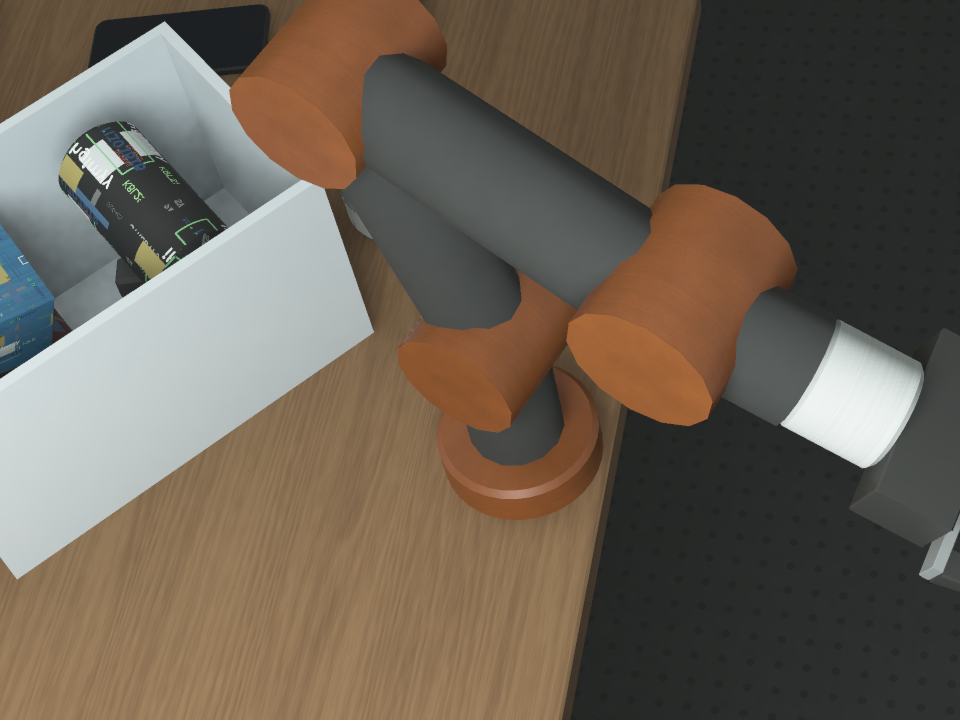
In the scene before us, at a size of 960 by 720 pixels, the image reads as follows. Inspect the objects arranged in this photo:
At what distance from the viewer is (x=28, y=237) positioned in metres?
1.359

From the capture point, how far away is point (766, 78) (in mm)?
2278

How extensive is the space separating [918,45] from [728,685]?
0.866m

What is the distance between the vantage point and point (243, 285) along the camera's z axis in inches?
48.57

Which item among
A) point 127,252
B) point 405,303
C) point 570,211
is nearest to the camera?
point 570,211

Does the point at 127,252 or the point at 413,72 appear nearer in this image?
the point at 413,72

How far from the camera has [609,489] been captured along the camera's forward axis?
126.7 cm

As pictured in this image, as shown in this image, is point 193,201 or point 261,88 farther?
point 193,201

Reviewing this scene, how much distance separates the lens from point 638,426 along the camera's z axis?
2024 mm

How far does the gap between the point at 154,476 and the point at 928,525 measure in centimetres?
58.2

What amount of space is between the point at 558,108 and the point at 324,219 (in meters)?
0.280

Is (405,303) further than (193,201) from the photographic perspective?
Yes

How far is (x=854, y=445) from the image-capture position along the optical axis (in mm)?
932

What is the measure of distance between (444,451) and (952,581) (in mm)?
412

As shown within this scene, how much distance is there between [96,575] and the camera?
127.2 cm

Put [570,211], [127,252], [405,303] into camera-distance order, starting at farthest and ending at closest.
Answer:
1. [405,303]
2. [127,252]
3. [570,211]

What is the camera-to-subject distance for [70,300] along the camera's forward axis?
1410 mm

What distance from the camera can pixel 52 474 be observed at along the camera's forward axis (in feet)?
4.051

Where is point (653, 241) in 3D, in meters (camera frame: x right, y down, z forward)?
(0.085, -0.058, 0.928)

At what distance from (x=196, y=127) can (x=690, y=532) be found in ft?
2.544

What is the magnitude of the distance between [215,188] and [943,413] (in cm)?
68.6

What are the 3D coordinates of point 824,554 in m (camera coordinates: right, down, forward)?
(0.347, 0.196, 1.902)

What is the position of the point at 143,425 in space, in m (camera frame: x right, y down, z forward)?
(-0.224, 0.044, 1.260)
